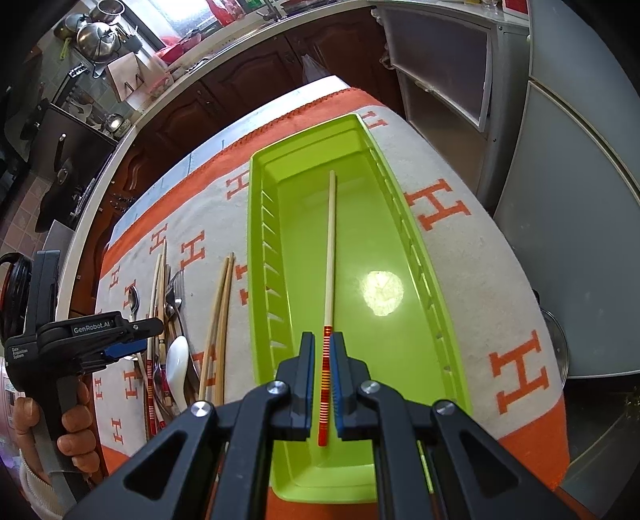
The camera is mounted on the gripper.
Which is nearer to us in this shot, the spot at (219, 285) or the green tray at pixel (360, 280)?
the green tray at pixel (360, 280)

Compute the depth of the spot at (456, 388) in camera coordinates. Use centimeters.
about 10.5 cm

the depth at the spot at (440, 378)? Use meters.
about 0.138 m

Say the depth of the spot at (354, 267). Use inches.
about 7.4 in

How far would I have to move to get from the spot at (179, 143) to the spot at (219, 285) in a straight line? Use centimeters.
about 100.3 cm

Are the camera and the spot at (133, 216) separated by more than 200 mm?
yep

